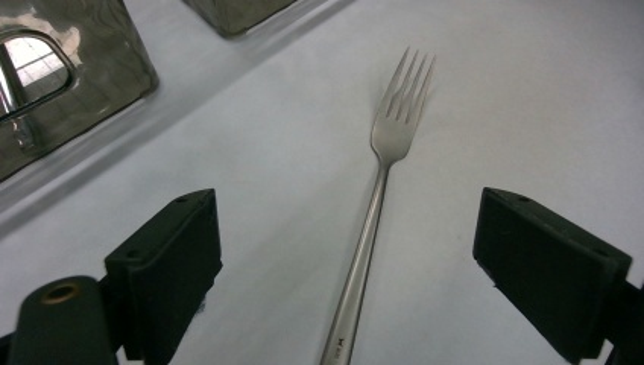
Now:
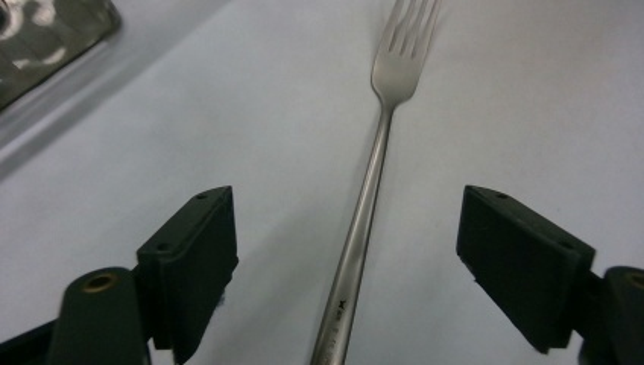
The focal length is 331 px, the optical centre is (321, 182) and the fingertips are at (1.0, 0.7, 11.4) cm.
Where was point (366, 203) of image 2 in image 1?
[365, 248]
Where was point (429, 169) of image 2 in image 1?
[421, 220]
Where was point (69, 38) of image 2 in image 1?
[114, 95]
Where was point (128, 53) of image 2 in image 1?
[162, 109]
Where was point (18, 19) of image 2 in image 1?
[79, 79]
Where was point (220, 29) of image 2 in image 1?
[243, 92]
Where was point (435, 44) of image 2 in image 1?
[425, 113]
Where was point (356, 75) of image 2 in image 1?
[357, 136]
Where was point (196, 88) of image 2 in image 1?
[219, 141]
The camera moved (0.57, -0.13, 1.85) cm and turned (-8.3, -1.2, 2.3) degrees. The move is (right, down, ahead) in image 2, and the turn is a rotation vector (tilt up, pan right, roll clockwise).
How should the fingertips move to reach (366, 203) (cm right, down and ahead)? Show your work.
In image 1: (365, 248)
Lens distortion: small
Without the rotation = (365, 248) rotated by (8.3, 1.2, -2.3) degrees = (373, 197)
Disparity in x = 373 - 366 = 7 px, too small to triangulate
Estimated depth: about 14.7 cm
Right of the camera = (x - centre x) * depth / focal length = (366 - 321) * 14.7 / 331 = 2.0 cm
Down from the camera = (y - centre y) * depth / focal length = (203 - 182) * 14.7 / 331 = 0.9 cm
From the fingertips = (right, down, depth) - fingertips = (2.0, 0.9, 14.7) - (1.0, 0.7, 11.4) = (1.0, 0.2, 3.3) cm
Would closing now pinch that exact spot? no
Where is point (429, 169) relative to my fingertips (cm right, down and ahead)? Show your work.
In image 1: (421, 220)
Lens distortion: small
Without the rotation = (421, 220) rotated by (8.3, 1.2, -2.3) degrees = (429, 168)
Disparity in y = 168 - 169 = -1 px, too small to triangulate
Estimated depth: about 15.4 cm
Right of the camera = (x - centre x) * depth / focal length = (429 - 321) * 15.4 / 331 = 5.0 cm
Down from the camera = (y - centre y) * depth / focal length = (169 - 182) * 15.4 / 331 = -0.6 cm
From the fingertips = (right, down, depth) - fingertips = (5.0, -0.6, 15.4) - (1.0, 0.7, 11.4) = (4.0, -1.3, 4.0) cm
Would closing now pinch that exact spot? no
